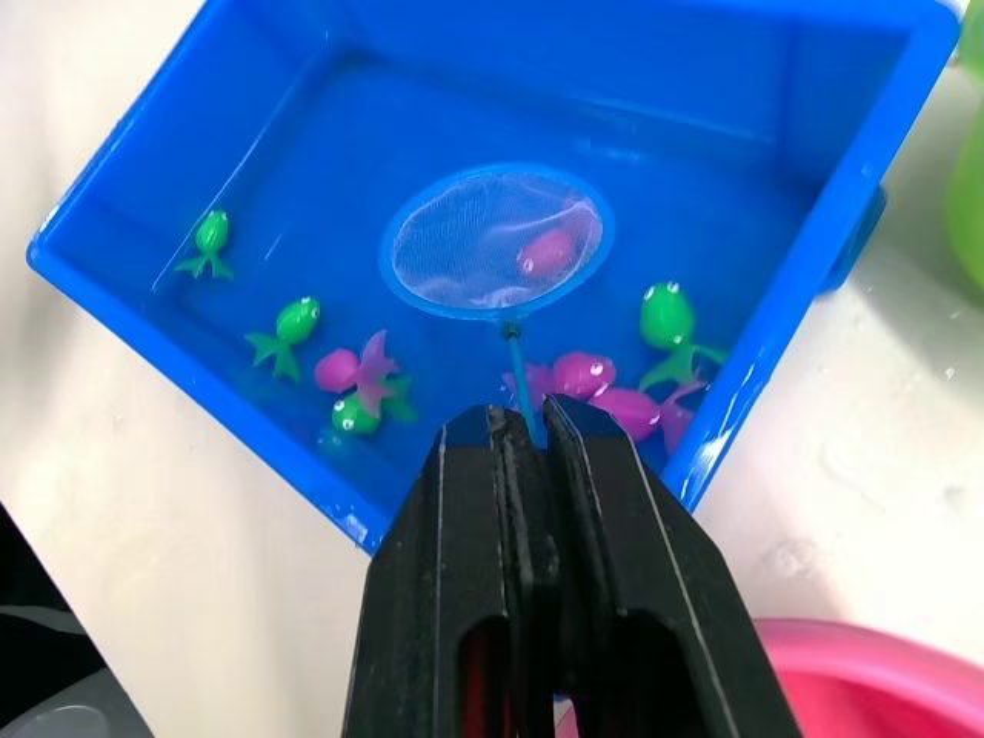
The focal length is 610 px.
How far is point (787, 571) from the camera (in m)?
0.183
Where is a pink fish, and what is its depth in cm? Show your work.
Position in the image: (340, 372)
Edges: (335, 392), (396, 366)
Apparent size = sqrt((396 - 335)^2 + (392 - 366)^2) = 66 px
Actual size: about 2.7 cm
Distance from the camera = focal length * actual size / apparent size = 610 * 2.7 / 66 = 25.0 cm
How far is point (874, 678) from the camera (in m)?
0.126
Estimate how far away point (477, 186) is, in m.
0.201
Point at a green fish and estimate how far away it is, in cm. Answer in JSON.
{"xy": [299, 319], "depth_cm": 25.7}
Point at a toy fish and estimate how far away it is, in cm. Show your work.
Position in the image: (668, 322)
Edges: (682, 294), (682, 383)
Apparent size = 383 - 294 = 89 px
Actual size: about 3.0 cm
Distance from the camera = focal length * actual size / apparent size = 610 * 3.0 / 89 = 20.6 cm
